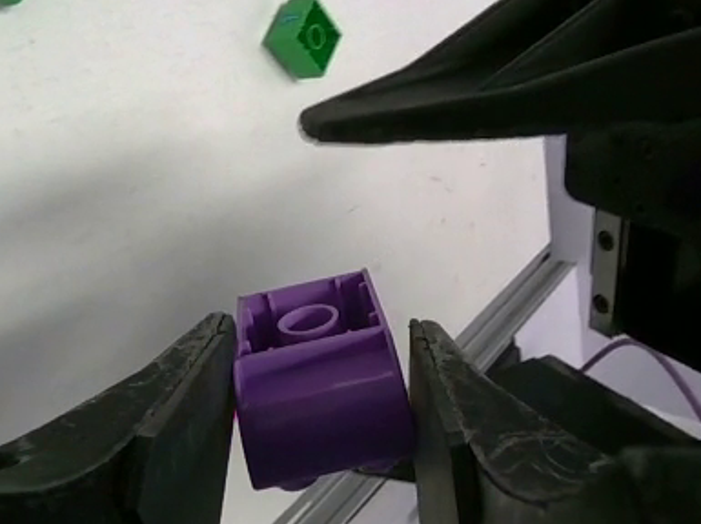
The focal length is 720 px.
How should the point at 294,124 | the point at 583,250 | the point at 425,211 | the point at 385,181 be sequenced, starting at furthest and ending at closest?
the point at 583,250 → the point at 425,211 → the point at 385,181 → the point at 294,124

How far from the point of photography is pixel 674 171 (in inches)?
6.52

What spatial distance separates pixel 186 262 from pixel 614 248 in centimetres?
22.2

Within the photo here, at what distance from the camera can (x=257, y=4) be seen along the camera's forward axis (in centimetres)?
38.3

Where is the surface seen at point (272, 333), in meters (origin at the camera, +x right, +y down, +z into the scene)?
(-0.017, 0.016, 0.156)

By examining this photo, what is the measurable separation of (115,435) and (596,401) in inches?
5.77

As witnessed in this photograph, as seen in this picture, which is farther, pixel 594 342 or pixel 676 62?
pixel 594 342

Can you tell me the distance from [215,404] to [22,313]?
22.3 centimetres

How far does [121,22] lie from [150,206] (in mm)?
83

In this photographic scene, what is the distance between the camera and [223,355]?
11.9 centimetres

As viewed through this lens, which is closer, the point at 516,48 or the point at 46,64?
the point at 516,48

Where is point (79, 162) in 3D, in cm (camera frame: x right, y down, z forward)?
(-11.5, -4.2, 30.3)

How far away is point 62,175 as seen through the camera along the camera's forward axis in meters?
0.297

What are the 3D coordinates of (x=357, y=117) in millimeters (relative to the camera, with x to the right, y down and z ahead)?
(1, -28, 141)

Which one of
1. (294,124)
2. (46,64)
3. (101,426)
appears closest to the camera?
(101,426)

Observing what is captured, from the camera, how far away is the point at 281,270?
1.370 feet

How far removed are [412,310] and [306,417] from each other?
1.477ft

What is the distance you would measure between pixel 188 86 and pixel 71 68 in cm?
6.4

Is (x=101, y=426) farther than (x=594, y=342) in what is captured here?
No

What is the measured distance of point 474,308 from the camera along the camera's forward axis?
0.641 metres

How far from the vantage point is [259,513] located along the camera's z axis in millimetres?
72

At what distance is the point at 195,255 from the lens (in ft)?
1.190

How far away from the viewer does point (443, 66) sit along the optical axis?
15.7cm
